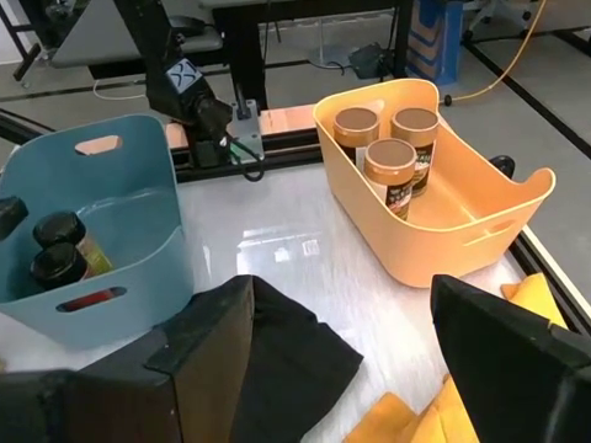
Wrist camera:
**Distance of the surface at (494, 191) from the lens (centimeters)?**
Depth: 47.1 cm.

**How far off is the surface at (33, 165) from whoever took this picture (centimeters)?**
52.0 cm or so.

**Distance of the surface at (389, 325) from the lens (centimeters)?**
It's about 42.3 cm away.

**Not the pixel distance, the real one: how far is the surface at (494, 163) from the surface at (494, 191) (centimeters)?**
It's about 6.8 cm.

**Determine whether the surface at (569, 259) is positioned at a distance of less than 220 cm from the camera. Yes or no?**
Yes.

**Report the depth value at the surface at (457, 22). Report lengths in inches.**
The surface at (457, 22) sits about 91.2 in away.

